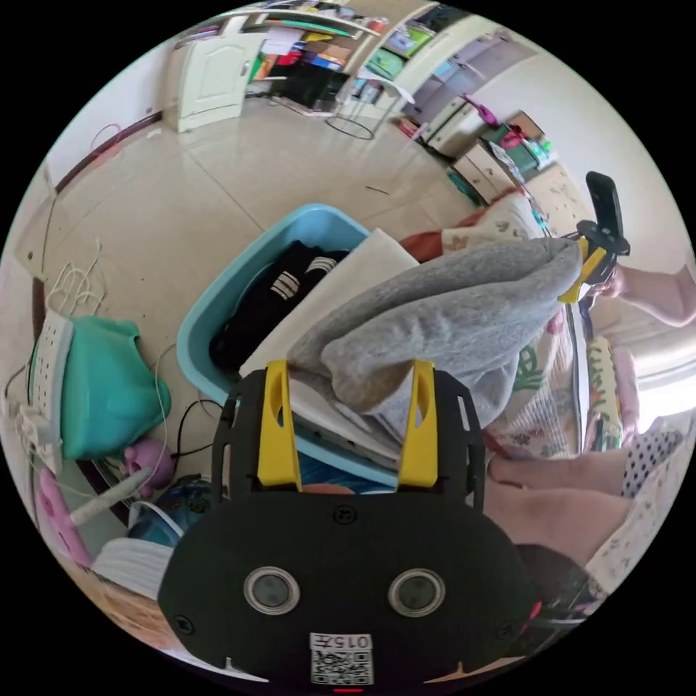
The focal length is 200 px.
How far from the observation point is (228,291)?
34.7 cm

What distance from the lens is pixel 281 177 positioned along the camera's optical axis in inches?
32.39

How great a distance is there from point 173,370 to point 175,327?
5.86 inches

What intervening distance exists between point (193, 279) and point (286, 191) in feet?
2.15

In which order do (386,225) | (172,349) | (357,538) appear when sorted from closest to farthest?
(357,538) < (172,349) < (386,225)

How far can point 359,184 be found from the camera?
103.4 cm

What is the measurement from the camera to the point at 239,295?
40.4 cm

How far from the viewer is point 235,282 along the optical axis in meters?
0.35

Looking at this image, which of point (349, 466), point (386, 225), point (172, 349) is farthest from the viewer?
point (386, 225)

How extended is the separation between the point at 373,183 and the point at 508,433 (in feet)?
5.41

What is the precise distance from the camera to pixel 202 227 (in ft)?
2.06

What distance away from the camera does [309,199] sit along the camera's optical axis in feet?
2.82

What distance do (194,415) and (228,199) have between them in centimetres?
95.0

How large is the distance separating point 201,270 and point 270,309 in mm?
499

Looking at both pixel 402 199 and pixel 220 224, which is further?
pixel 402 199

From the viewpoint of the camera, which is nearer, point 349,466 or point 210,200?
point 349,466

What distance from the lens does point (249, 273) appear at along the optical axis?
0.39 metres

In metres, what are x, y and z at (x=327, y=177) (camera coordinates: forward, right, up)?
(0.942, -0.137, 1.063)

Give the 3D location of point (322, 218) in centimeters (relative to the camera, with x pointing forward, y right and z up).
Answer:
(44.8, -7.1, 34.8)

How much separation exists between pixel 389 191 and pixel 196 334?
4.870ft

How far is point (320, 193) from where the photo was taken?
2.931 ft

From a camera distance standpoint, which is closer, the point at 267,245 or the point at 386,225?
the point at 267,245

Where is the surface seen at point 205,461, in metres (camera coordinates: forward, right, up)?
(0.534, -0.496, -0.364)
